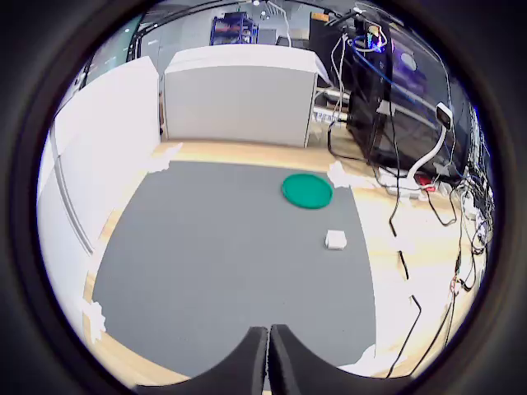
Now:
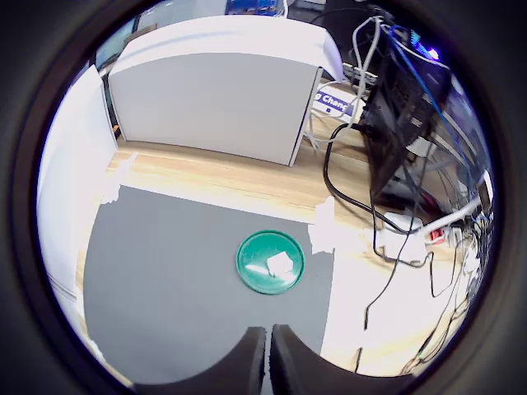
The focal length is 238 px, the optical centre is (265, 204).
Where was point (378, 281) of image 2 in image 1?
[389, 205]
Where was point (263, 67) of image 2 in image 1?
[284, 72]
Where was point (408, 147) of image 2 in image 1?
[377, 110]
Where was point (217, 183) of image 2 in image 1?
[255, 155]
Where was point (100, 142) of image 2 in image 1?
[148, 128]
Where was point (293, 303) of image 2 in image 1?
[331, 215]
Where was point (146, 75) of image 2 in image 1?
[201, 75]
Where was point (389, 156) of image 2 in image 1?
[369, 126]
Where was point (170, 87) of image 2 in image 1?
[220, 86]
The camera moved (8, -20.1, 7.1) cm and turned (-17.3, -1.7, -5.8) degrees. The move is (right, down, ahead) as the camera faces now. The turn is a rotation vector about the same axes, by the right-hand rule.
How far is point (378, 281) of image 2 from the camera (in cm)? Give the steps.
Same point in image 1: (389, 205)
Lens distortion: too large to triangulate
Depth by eye ≈ 28.7 cm
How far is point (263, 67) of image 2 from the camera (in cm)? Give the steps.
Same point in image 1: (284, 72)
Lens distortion: too large to triangulate
Depth by eye ≈ 21.5 cm
